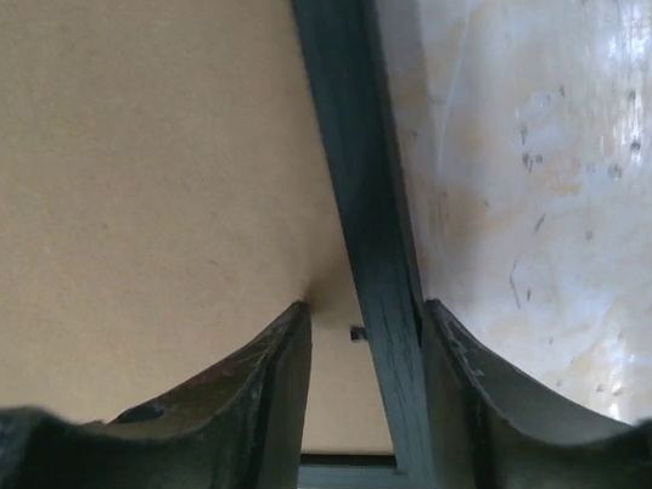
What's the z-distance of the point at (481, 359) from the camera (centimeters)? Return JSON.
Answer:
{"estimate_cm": 9.6}
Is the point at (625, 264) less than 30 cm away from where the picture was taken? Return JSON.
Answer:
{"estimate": true}
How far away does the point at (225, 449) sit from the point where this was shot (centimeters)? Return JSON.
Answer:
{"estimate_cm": 6.4}
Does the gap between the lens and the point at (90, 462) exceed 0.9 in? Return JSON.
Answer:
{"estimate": true}
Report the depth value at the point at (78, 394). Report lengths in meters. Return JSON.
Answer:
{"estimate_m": 0.213}
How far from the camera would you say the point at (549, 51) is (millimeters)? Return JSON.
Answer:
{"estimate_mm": 111}
